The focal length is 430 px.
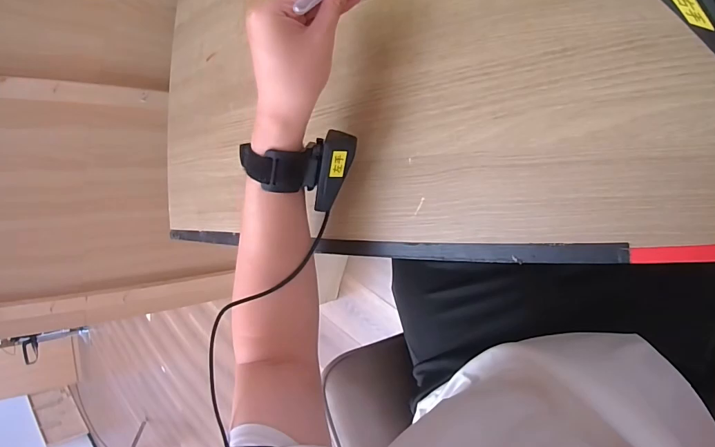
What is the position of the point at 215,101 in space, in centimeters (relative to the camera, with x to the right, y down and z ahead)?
(-20.5, -16.7, 56.4)

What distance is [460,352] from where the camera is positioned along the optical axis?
1.846 feet

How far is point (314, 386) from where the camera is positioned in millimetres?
381

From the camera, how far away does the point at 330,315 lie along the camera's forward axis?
1454 mm

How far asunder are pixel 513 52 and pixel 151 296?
105.6 centimetres

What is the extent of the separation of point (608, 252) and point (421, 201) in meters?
0.164

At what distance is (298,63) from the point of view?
0.307 meters

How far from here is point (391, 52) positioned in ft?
1.219

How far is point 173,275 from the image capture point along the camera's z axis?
1017 millimetres

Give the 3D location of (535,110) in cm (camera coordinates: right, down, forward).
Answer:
(13.4, -8.5, 29.5)

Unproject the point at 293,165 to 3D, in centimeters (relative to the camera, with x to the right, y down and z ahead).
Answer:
(-5.3, -4.7, 34.9)

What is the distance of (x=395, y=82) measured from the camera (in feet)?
1.216

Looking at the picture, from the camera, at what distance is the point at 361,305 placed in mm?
1437

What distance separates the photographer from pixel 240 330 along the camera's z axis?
1.264 ft

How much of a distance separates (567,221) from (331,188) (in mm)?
201

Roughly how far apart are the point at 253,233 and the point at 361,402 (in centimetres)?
36.8
